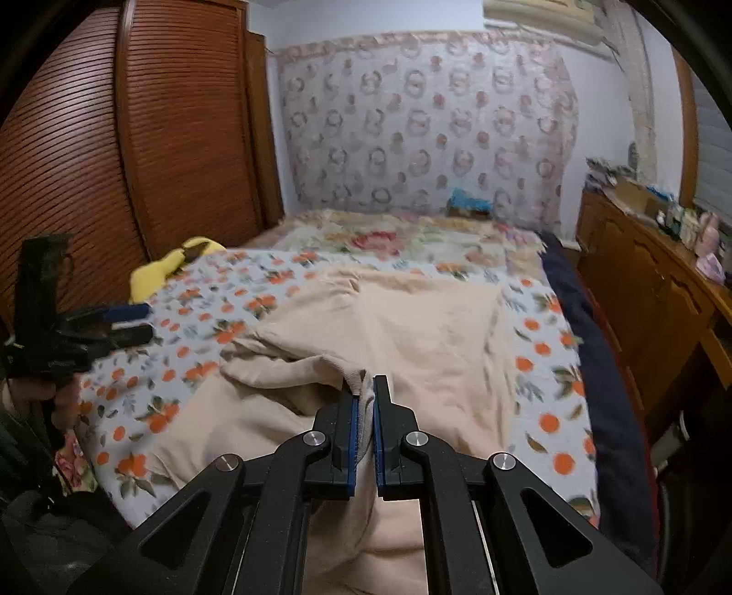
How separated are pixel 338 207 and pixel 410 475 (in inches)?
93.47

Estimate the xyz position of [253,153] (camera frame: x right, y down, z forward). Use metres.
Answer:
(-0.578, -0.829, 1.227)

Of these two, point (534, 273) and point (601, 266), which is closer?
point (534, 273)

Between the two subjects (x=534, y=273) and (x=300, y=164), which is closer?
(x=534, y=273)

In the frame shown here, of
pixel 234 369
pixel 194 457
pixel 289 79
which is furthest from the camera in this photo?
pixel 289 79

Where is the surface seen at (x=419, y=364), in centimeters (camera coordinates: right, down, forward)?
(4.4, 4.1, 21.7)

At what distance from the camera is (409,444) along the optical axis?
0.07 metres

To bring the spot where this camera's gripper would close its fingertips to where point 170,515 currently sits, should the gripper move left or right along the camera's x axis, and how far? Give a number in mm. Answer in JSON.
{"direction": "left", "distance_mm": 46}

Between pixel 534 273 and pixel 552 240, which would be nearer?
pixel 534 273

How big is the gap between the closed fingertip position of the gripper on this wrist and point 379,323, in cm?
12.1

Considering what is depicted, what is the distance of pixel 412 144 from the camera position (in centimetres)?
179.2

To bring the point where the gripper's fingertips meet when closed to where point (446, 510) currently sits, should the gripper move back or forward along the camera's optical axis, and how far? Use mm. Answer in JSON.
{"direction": "back", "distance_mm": 79}

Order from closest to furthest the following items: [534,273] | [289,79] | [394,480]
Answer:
1. [394,480]
2. [534,273]
3. [289,79]

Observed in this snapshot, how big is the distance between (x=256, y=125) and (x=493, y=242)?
52.24 inches

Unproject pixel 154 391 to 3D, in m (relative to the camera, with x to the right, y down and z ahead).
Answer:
(-0.208, 0.079, 0.216)

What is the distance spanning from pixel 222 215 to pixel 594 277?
2224 millimetres

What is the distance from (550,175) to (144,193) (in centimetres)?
234.1

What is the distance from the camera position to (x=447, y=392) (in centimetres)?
19.5

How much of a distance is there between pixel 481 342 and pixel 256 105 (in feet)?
5.30

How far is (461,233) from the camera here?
3.969 feet

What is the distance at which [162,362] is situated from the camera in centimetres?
25.0

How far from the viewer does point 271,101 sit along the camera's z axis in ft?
5.97

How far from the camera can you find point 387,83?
1.56m

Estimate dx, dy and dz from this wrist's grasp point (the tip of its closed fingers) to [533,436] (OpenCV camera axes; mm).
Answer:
(119, 52, 31)

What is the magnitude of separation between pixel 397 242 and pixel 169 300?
957 mm

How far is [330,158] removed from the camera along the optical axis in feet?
6.66

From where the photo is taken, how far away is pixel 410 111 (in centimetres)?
164.9
